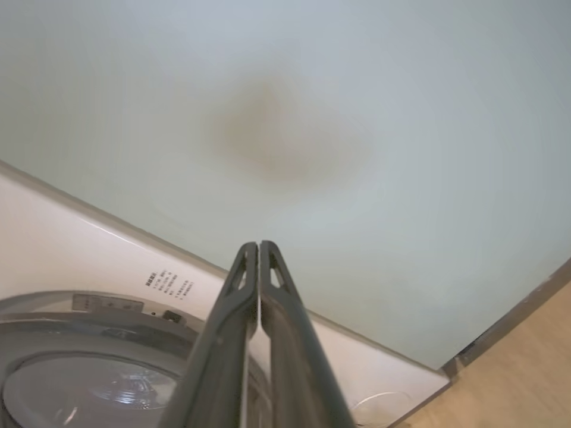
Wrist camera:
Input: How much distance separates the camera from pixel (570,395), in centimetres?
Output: 39.4 centimetres.
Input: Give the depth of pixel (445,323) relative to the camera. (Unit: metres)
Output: 0.424 metres.
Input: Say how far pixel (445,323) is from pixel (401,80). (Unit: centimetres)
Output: 33.7 centimetres.
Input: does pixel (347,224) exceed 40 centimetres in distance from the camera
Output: No.
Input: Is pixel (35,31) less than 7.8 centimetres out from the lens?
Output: No.
